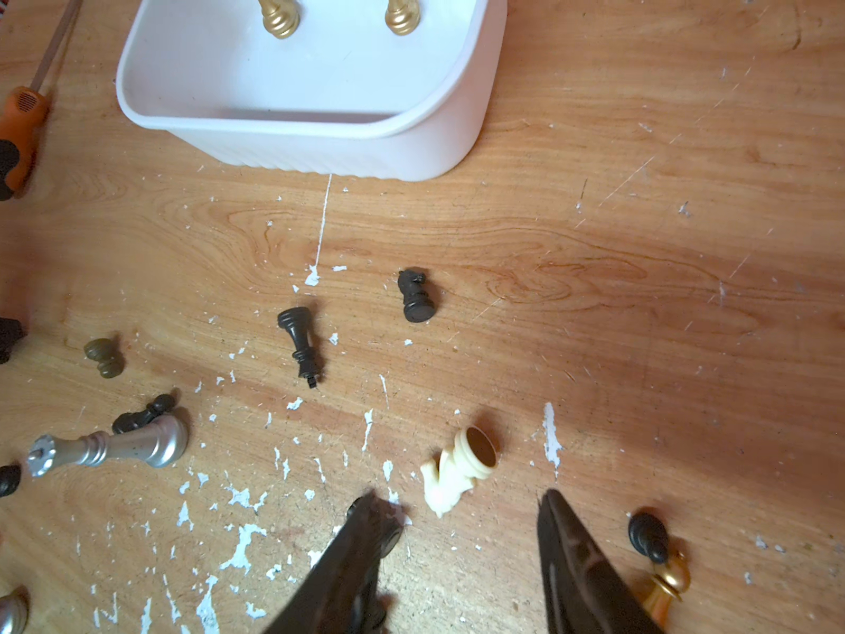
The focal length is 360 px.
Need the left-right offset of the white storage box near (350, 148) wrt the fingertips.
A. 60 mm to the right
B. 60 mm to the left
B
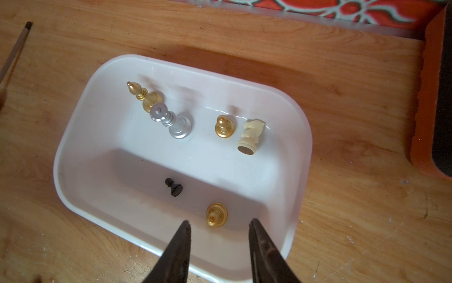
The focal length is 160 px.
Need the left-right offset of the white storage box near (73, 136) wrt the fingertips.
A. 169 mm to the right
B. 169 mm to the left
B
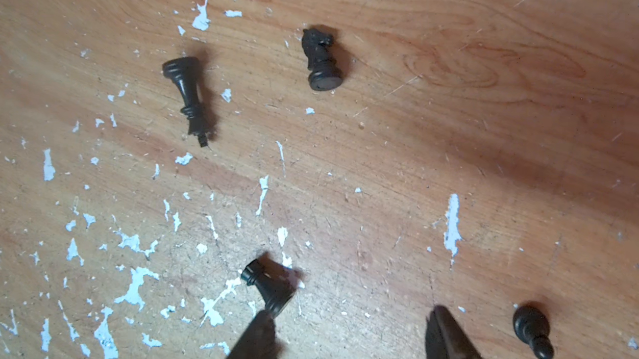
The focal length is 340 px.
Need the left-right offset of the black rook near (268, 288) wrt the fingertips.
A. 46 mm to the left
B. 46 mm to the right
A
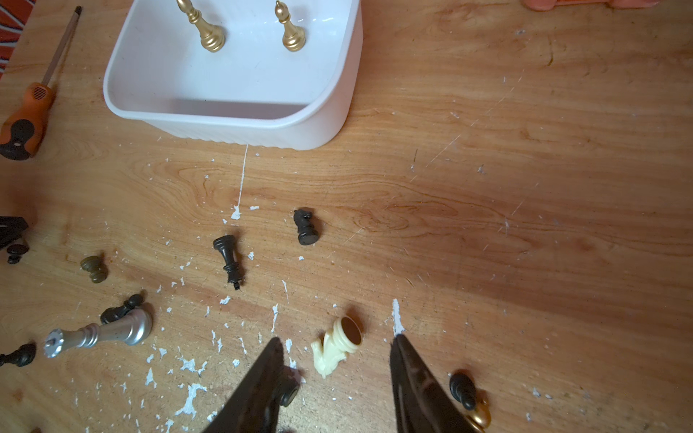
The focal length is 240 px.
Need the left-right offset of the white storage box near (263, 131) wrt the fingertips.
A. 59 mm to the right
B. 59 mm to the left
B
